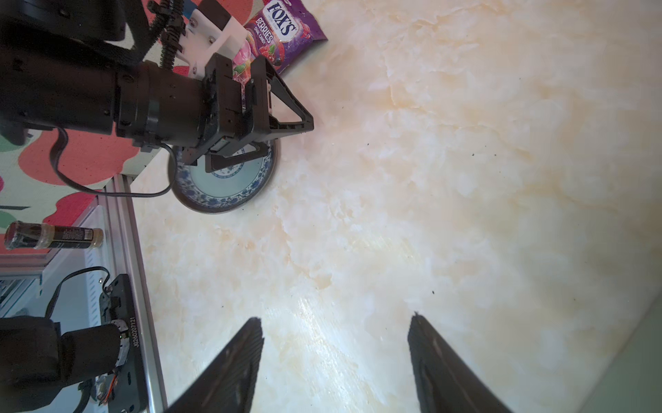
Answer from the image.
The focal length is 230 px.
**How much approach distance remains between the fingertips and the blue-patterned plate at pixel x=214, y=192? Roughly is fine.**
22 cm

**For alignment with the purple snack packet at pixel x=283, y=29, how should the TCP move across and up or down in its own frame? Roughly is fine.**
left 7 cm, then up 14 cm

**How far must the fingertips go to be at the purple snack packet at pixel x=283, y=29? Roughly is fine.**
36 cm

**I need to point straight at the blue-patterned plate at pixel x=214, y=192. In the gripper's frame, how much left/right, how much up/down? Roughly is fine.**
left 16 cm, then down 5 cm

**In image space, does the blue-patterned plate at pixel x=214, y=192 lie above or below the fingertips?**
above

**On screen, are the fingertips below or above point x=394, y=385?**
above

